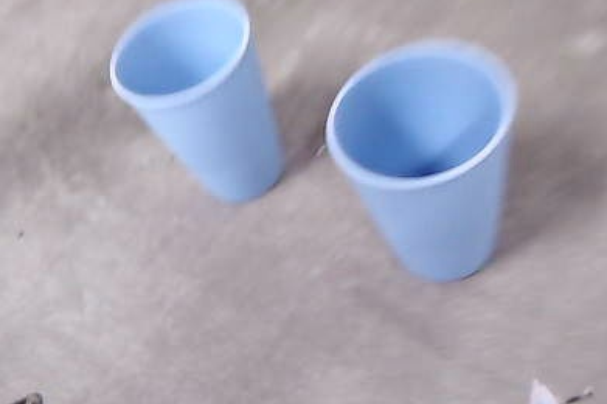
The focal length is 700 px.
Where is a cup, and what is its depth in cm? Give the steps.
Location: (183, 64)
Opposite edges: (168, 0), (217, 196)
Size in pixels = √((217 − 168)² + (196 − 0)²) = 202 px
Real size ≈ 11.8 cm
Distance = focal length × real size / size in pixels = 700 × 11.8 / 202 = 40.9 cm
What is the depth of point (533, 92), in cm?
43.2
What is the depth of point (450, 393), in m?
0.354
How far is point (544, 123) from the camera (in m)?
0.419
